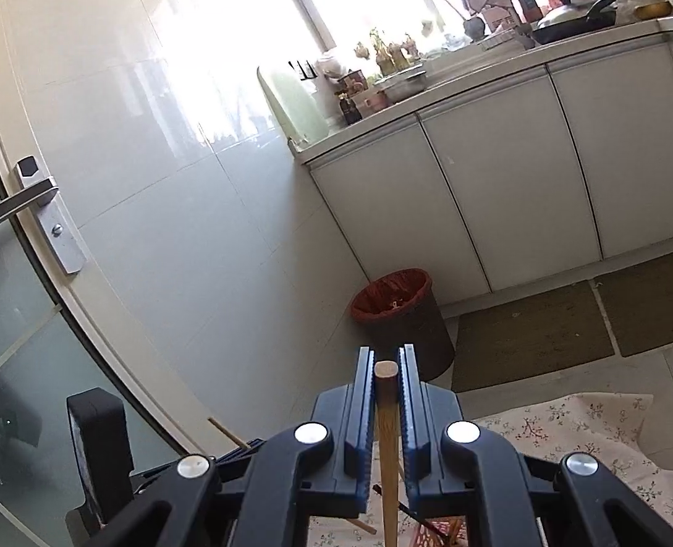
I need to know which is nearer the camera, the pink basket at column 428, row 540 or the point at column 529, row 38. pink basket at column 428, row 540
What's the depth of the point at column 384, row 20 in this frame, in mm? 1435
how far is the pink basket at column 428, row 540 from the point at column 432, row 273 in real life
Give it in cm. 96.4
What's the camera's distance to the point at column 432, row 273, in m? 1.277
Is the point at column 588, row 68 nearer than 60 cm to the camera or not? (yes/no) no
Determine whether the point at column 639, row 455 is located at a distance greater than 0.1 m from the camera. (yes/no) yes
